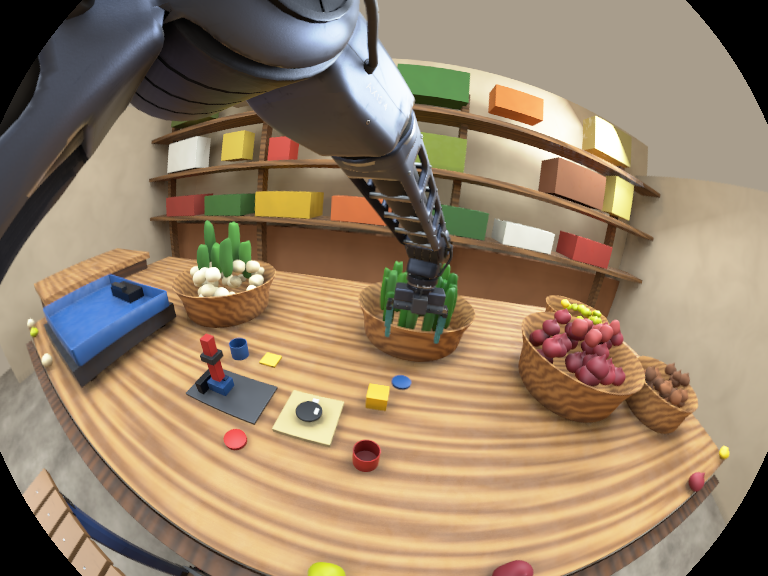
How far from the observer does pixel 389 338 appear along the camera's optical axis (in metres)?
0.719

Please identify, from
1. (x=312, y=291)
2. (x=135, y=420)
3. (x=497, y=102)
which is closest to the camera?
(x=135, y=420)

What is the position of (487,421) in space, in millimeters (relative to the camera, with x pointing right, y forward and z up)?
(254, 522, -328)

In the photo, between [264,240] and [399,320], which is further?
[264,240]

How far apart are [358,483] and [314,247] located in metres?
2.291

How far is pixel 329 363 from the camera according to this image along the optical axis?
0.688 m

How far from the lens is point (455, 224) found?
6.054ft

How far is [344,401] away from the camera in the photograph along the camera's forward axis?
560 mm

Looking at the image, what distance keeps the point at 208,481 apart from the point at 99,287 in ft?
3.722

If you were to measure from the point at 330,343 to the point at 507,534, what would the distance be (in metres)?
0.707

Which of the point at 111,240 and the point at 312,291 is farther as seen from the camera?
the point at 111,240

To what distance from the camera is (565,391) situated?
1.590ft

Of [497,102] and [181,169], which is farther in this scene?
[181,169]

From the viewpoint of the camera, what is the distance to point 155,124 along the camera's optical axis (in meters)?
1.697

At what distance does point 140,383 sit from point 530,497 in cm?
97.9

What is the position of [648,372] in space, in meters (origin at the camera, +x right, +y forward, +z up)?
(0.848, 0.448, -0.271)

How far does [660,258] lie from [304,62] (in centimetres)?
323.5

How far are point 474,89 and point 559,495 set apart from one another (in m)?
2.797

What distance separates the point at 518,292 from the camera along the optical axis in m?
2.348

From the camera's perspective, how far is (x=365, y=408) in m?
0.547

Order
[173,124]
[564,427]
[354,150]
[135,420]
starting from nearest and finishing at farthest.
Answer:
[354,150], [135,420], [564,427], [173,124]

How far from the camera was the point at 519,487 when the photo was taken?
0.341 metres

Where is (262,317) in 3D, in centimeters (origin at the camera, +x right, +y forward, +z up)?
(-45.9, 87.0, -11.1)
